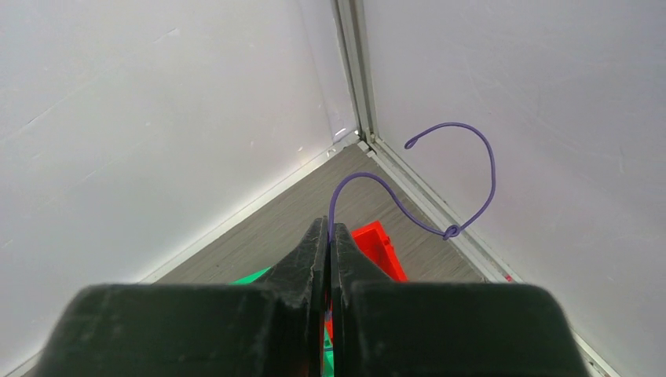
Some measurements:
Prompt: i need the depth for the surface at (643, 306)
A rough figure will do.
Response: 33 centimetres

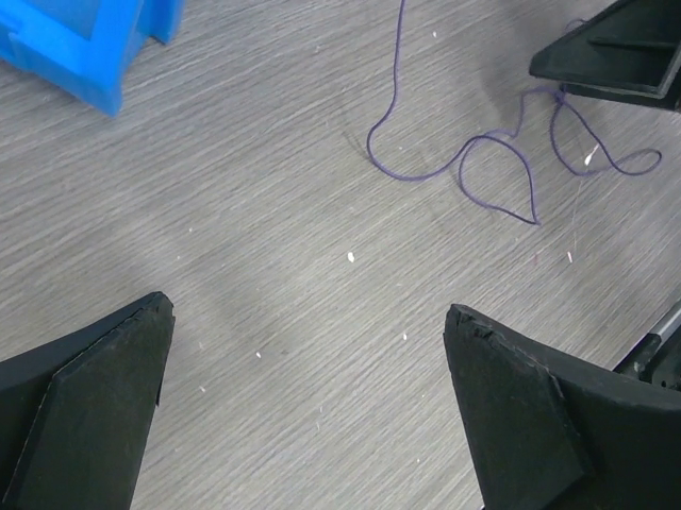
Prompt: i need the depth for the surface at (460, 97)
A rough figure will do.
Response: 33 centimetres

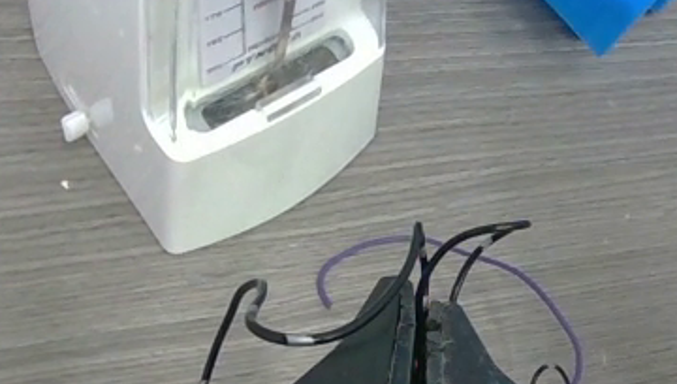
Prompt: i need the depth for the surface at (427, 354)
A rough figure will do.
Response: 11 centimetres

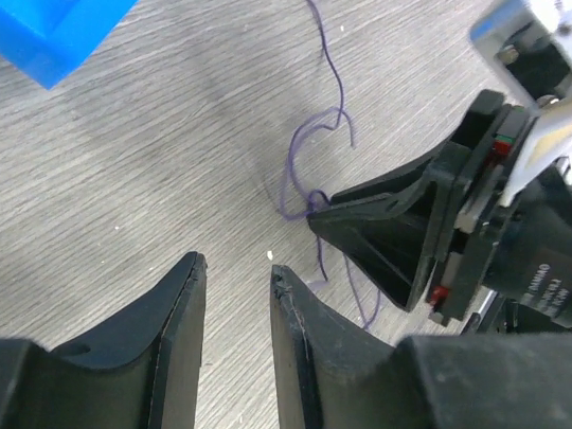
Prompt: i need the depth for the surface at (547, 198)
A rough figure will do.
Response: 20 centimetres

